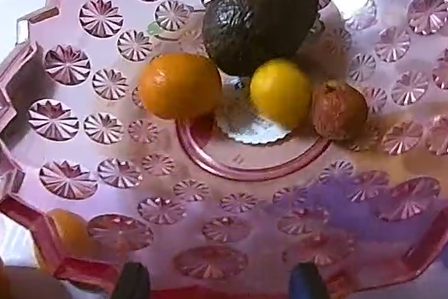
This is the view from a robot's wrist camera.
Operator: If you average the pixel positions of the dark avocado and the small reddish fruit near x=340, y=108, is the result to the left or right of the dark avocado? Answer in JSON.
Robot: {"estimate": "right"}
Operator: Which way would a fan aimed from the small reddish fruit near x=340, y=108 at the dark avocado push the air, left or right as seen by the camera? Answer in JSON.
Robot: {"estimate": "left"}
